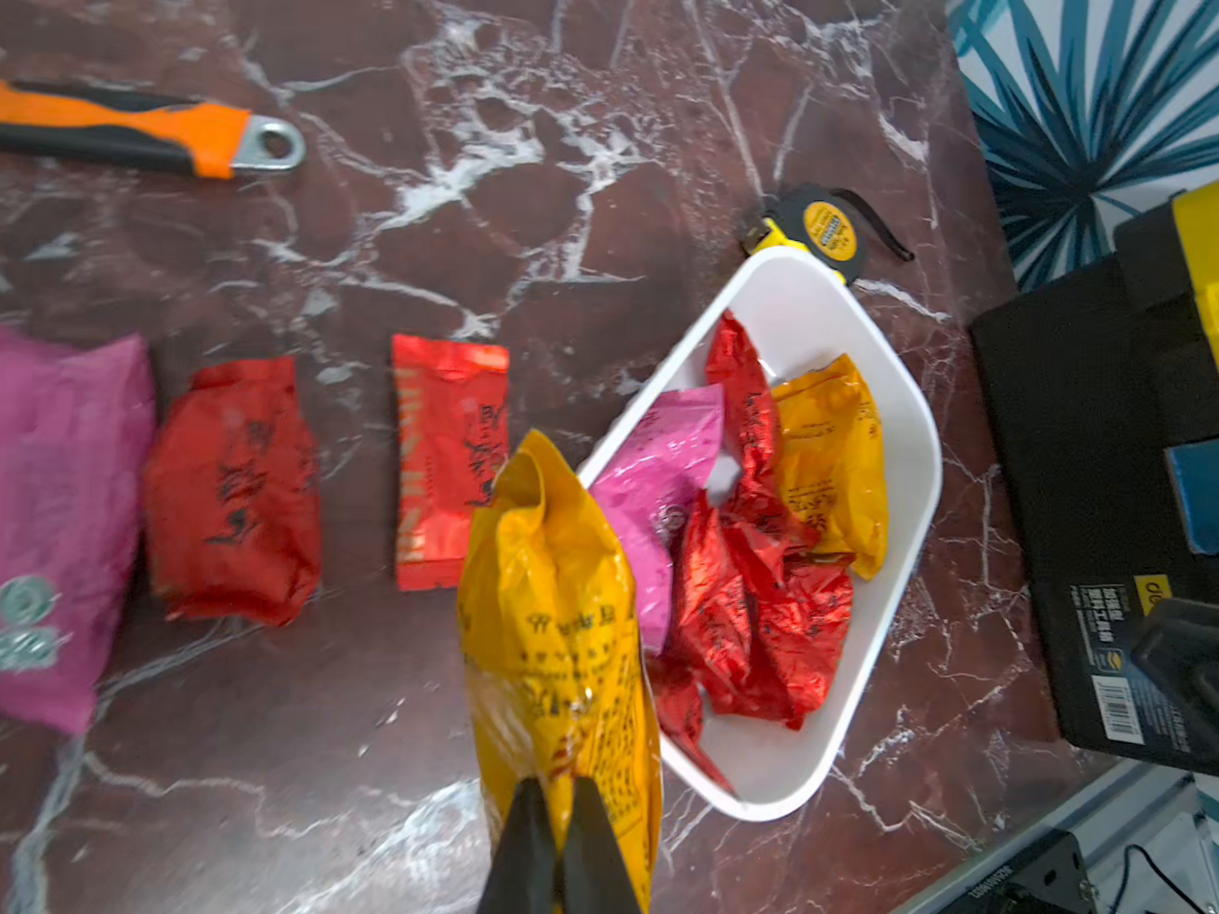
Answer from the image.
Question: Scanning this image left to right, as in English, would you reach the red sachet at x=231, y=467 after or before the centre?
(1) before (2) after
Answer: (1) before

Question: After mirroring the image left-to-right, is the red sachet at x=231, y=467 on the left or right side?
(1) right (2) left
Answer: (1) right

